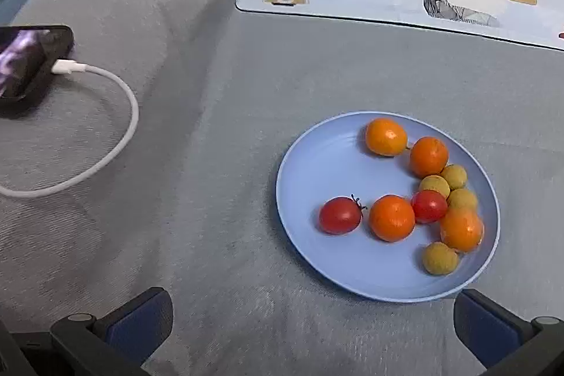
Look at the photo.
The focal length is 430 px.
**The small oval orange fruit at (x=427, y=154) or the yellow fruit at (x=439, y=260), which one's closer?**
yellow fruit

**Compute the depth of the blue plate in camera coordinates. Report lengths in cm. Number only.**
39.2

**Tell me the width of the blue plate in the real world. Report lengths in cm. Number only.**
19.5

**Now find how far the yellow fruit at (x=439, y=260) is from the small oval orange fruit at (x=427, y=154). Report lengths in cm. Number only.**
10.2

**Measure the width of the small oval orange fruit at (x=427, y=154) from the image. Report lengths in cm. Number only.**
3.6

